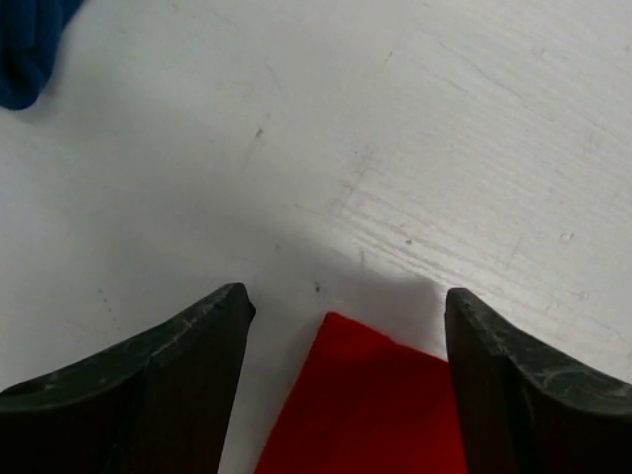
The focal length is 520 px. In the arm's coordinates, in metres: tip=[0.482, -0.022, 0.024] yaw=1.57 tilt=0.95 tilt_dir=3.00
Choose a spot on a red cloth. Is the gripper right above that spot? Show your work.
Red cloth: at (362, 472)
Where the gripper would land: (339, 296)
Gap right in the image ≈ 0.007 m
Gap up in the image ≈ -0.053 m
Image right, in the arm's axes = (cos(yaw), sin(yaw)) = (cos(1.57), sin(1.57)) = (0.001, 1.000)
Image up, in the arm's axes = (-sin(yaw), cos(yaw)) = (-1.000, 0.001)
Move = gap right × image right + gap up × image up = 0.007 × (0.001, 1.000) + (-0.053) × (-1.000, 0.001) = (0.053, 0.007) m
Target = tip + move = (0.482, -0.022) + (0.053, 0.007) = (0.535, -0.015) m
Length of the move = √(0.053² + 0.007²) = 0.053 m
Lined up (within 0.02 m)? 0.053 ≥ 0.02, so no
